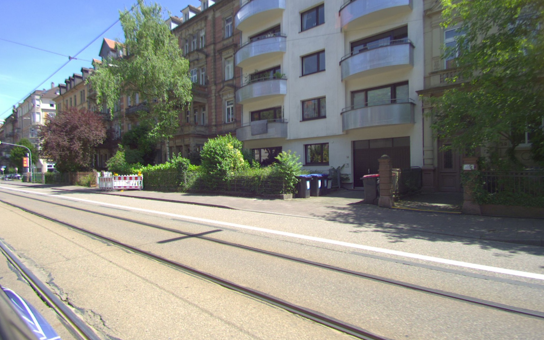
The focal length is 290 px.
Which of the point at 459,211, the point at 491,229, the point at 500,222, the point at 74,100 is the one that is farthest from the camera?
the point at 74,100

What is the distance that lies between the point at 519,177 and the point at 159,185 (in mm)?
19079

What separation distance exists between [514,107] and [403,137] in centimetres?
757

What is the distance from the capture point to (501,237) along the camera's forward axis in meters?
6.71

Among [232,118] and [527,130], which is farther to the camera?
[232,118]

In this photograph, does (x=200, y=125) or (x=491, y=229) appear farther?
(x=200, y=125)

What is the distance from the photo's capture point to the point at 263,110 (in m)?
21.8

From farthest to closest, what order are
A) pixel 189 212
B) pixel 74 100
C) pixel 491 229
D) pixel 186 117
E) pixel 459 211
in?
pixel 74 100 > pixel 186 117 > pixel 189 212 > pixel 459 211 > pixel 491 229

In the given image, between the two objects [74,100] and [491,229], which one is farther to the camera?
[74,100]

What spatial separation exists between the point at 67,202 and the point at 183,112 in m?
14.5

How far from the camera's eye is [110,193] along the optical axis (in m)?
23.5

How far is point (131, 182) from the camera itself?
70.7ft

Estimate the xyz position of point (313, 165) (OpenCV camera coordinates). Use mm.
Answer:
(2682, -287, 19407)

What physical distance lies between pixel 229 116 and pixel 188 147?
14.3ft

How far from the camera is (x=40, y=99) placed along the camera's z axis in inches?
2737

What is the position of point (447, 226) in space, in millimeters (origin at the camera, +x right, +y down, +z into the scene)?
(4615, 1431, 7901)

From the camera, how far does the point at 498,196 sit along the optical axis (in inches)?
338

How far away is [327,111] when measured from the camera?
1816 cm

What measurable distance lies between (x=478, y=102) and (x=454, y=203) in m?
4.77

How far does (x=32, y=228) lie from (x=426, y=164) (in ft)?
52.5

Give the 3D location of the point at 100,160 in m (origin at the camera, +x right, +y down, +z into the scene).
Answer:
(-25.08, -1.33, 42.49)

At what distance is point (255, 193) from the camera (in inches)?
576

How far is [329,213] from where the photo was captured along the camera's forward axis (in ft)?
33.9
